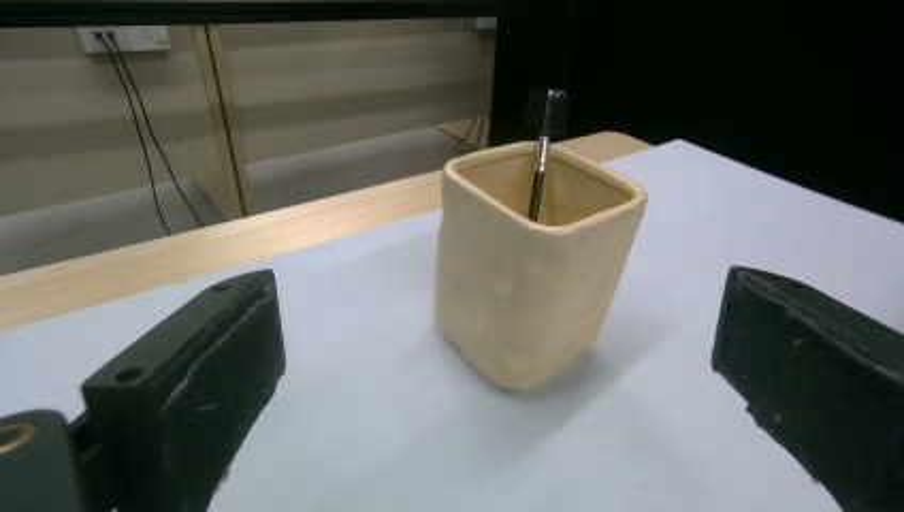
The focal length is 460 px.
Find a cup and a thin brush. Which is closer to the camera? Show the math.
Cup: at (529, 274), depth: about 20.1 cm
Thin brush: at (553, 101), depth: about 25.7 cm
Depths: 20.1 < 25.7
Answer: cup
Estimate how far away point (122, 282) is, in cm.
33.3
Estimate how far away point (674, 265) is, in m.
0.369
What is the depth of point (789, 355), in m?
0.075
